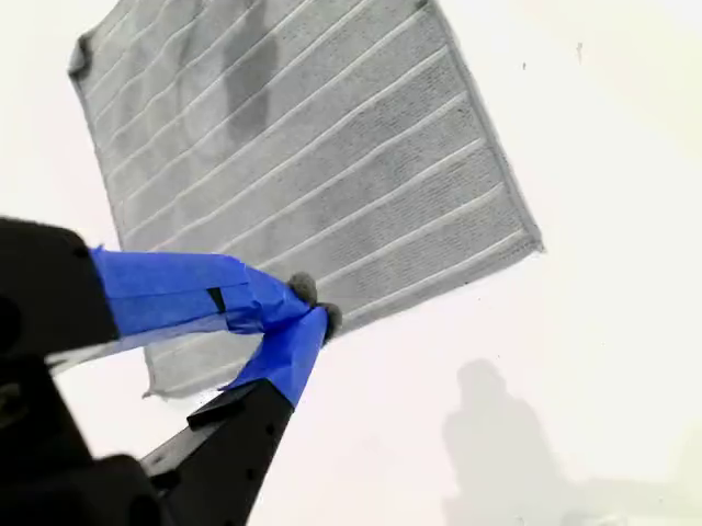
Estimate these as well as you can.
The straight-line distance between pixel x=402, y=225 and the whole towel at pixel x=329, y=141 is 5.8 cm.
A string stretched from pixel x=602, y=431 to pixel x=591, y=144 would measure 11.0 cm.
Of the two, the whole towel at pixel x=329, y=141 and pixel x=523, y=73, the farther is the whole towel at pixel x=329, y=141.
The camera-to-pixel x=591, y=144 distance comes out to 19.0 cm.
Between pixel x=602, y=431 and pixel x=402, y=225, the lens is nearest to pixel x=602, y=431.
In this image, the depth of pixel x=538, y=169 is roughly 20.0 cm.
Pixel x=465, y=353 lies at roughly 21.9 cm from the camera.
